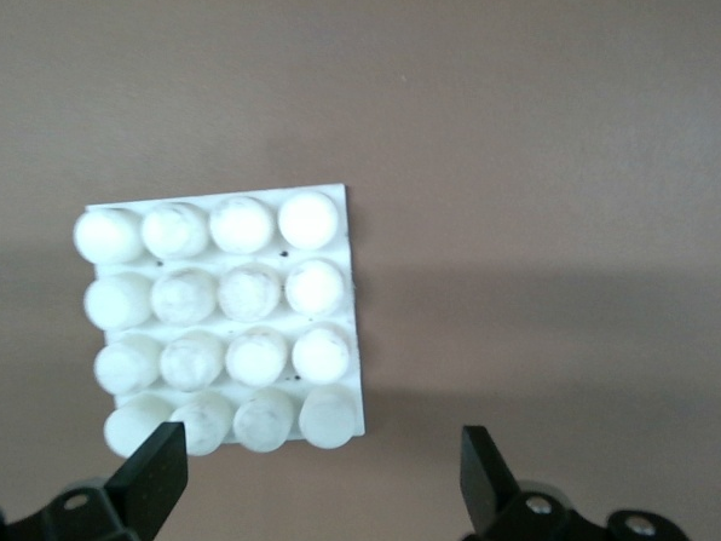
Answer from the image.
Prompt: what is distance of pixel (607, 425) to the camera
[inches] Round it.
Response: 9in, roughly.

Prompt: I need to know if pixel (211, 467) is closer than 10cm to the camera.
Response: nope

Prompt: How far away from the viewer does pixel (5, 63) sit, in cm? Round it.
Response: 23cm from the camera.

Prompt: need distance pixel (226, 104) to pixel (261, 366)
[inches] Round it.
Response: About 5in apart.

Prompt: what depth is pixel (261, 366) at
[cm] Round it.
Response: 22cm from the camera.

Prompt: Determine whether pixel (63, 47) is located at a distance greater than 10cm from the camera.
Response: yep

